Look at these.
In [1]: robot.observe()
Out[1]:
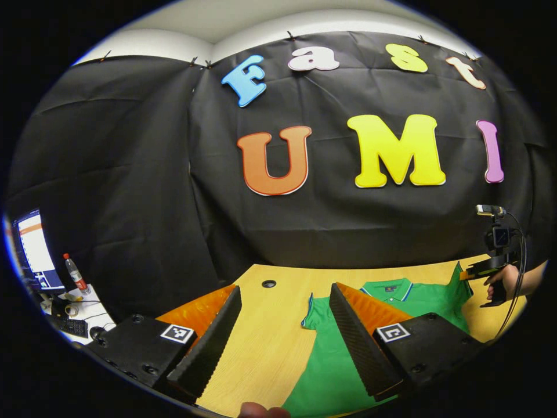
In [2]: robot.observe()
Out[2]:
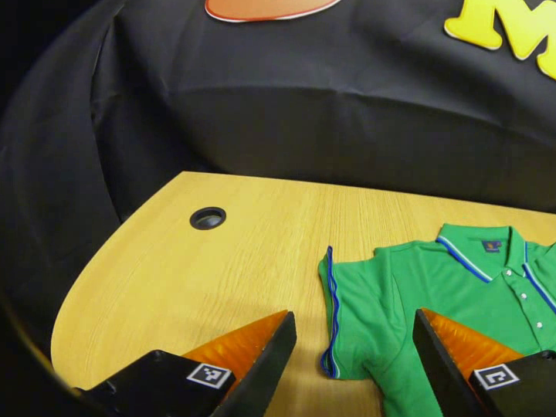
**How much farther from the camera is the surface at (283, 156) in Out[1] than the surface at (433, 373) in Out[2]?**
59.3 cm

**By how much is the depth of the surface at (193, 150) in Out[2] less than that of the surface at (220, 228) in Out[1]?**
33.1 cm

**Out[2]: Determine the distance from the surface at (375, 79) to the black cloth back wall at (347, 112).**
7.5 cm

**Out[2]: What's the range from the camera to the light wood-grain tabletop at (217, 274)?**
25.2 cm

